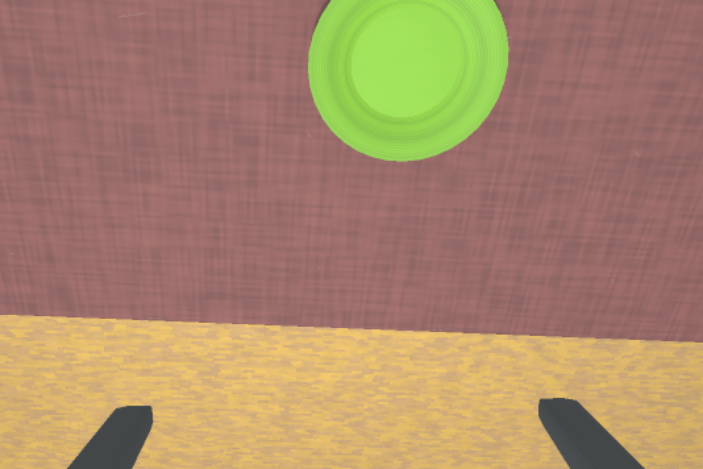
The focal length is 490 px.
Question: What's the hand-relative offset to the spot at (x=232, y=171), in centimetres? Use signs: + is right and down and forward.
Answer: [-7.6, -0.5, +29.8]

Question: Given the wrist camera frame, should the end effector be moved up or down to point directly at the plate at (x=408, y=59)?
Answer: up

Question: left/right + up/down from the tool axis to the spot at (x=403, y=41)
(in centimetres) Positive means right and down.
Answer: [+5.3, -10.2]

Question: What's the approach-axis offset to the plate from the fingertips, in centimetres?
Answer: 27.6

